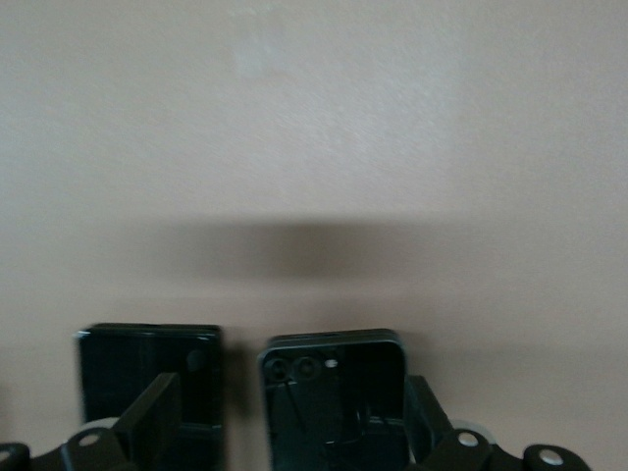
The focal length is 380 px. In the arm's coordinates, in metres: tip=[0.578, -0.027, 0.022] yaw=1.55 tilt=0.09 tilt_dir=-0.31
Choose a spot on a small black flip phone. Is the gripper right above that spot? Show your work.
Small black flip phone: at (334, 396)
Going straight down, the gripper lands at: (296, 363)
Gap right in the image ≈ 0.017 m
Gap up in the image ≈ -0.017 m
Image right, in the arm's axes = (cos(yaw), sin(yaw)) = (cos(1.55), sin(1.55)) = (0.021, 1.000)
Image up, in the arm's axes = (-sin(yaw), cos(yaw)) = (-1.000, 0.021)
Move = gap right * image right + gap up * image up = 0.017 * (0.021, 1.000) + (-0.017) * (-1.000, 0.021) = (0.017, 0.017) m
New position = tip + move = (0.578, -0.027) + (0.017, 0.017) = (0.595, -0.010) m
Length of the move = sqrt(0.017^2 + 0.017^2) = 0.024 m
Lined up (within 0.02 m)? 0.024 >= 0.02, so no
